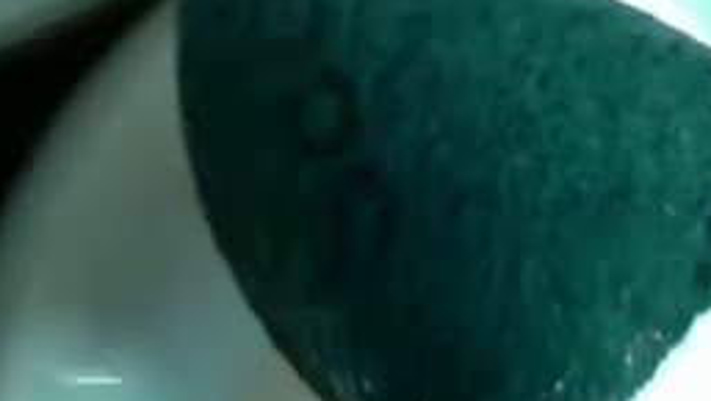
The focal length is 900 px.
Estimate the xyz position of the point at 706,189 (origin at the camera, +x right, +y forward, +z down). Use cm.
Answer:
(3.1, 7.5, -0.1)

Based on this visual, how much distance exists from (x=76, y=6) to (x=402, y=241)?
0.093 metres

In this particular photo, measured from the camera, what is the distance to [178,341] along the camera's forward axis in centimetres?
15.2

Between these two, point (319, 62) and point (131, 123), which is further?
point (131, 123)

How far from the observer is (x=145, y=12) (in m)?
0.155

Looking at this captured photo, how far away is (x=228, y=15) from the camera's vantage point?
89 mm

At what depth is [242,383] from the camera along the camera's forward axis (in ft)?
0.509

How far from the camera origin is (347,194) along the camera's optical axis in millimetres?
79

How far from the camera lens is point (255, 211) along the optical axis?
0.285ft

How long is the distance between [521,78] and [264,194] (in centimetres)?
2.6

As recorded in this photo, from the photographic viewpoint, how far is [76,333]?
0.483ft

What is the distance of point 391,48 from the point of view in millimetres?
81

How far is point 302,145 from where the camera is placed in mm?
82

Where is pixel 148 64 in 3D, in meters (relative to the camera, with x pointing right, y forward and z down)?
(-0.031, 0.145, -0.021)

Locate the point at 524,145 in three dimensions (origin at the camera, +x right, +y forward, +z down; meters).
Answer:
(0.015, 0.077, -0.005)

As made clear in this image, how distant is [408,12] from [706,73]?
2.8 centimetres

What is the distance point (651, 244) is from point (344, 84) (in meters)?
0.030

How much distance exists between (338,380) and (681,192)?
35mm

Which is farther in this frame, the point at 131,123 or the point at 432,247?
the point at 131,123

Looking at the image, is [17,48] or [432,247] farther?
[17,48]

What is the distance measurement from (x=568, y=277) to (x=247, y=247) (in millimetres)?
32
